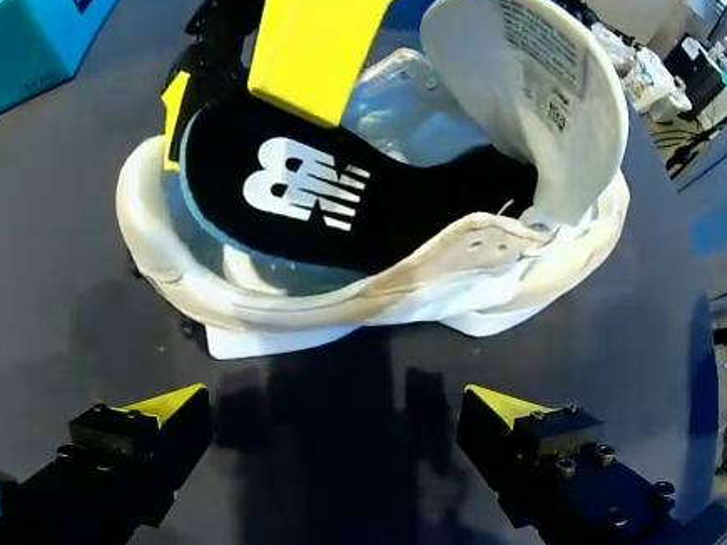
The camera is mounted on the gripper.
Question: i need the depth for the shoe @ column 375, row 291
In cm, please. Round it. Digits only.
Answer: 11

Question: Estimate the camera's range to pixel column 564, row 193. In cm, please. Round it. Digits only.
Answer: 10

Question: What depth would a depth sensor at the camera report for pixel column 569, row 305? In cm, please. Round it. Digits only.
Answer: 22

Question: quick check: pixel column 59, row 189 or pixel column 465, row 291 closer to cam?
Answer: pixel column 465, row 291

Question: For this image, is the camera closer to pixel column 323, row 343 or not, when compared with pixel column 455, row 244?
Answer: no

Question: What is the Euclidean distance between pixel column 564, row 193 and pixel column 455, row 244? In cm, please. Round it. Digits only.
Answer: 4

Question: If I'm looking through this camera, how far away is pixel column 637, row 330? In cm, please. Round it. Digits only.
Answer: 22

Question: Using depth, how far is pixel column 569, row 305 from the shoe @ column 375, row 291? In cm, please. Round it. Digits only.
Answer: 18

